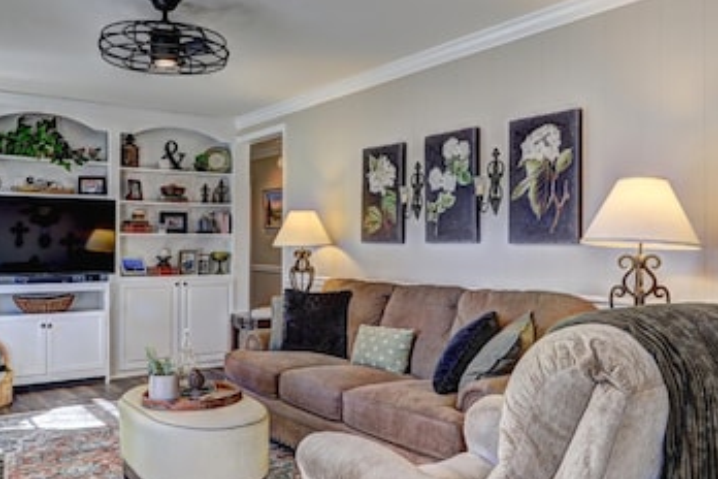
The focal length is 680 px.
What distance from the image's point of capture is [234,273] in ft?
22.4

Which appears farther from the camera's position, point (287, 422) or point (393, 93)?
point (393, 93)

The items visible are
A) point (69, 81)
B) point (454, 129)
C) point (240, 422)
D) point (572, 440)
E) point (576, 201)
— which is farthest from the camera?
point (69, 81)

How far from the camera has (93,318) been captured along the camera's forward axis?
5.87 metres

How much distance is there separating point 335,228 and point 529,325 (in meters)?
2.55

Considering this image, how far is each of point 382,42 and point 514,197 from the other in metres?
1.28

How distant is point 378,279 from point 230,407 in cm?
201

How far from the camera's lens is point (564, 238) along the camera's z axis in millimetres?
3557

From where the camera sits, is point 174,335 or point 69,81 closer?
point 69,81

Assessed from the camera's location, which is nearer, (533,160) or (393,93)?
(533,160)

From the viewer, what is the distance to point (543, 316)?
3314 millimetres

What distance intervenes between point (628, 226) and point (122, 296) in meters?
4.79

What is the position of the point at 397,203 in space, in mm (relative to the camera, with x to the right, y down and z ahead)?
(265, -251, 4691)

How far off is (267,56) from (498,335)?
2491mm

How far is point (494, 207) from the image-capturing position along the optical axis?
3.99 m

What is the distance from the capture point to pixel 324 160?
5.53 metres

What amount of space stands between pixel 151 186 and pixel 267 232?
1327 mm

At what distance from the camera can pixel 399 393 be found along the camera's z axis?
3.25 metres

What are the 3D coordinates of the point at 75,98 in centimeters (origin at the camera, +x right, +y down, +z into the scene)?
(-247, -123, 587)

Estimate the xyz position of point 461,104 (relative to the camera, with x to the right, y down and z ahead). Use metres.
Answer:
(0.64, -0.85, 4.22)

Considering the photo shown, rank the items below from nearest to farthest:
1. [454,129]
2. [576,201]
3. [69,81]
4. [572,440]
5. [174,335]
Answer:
1. [572,440]
2. [576,201]
3. [454,129]
4. [69,81]
5. [174,335]

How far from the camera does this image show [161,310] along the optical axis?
638 cm

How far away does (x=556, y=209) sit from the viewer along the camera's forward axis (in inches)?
142
